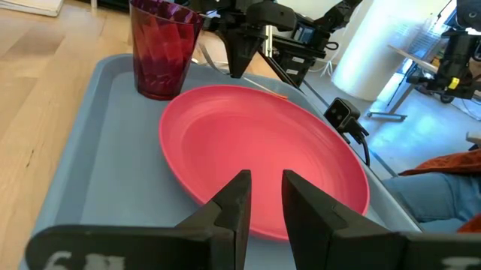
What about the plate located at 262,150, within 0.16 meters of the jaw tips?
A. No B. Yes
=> A. No
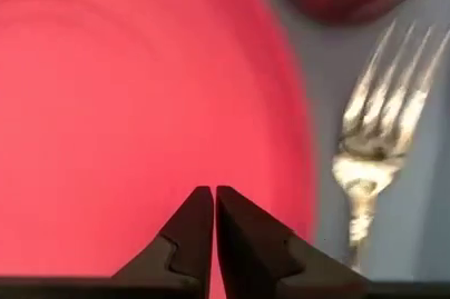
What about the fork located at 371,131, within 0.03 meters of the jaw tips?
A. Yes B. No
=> B. No
